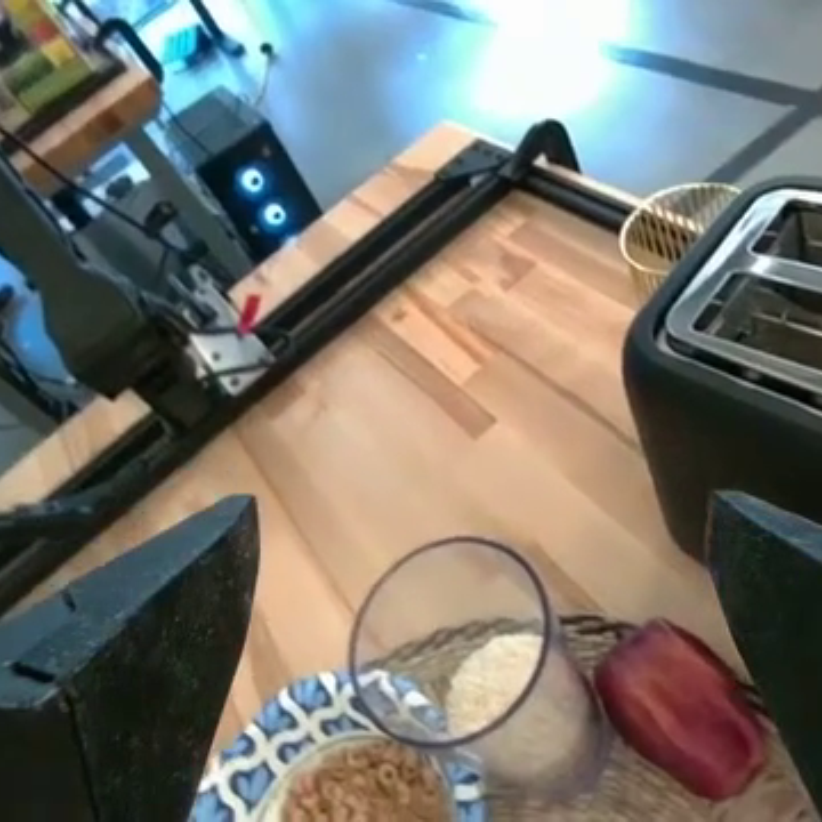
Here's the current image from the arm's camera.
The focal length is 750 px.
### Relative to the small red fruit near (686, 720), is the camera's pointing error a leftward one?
yes

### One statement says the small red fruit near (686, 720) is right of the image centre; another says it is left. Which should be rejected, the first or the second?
the second

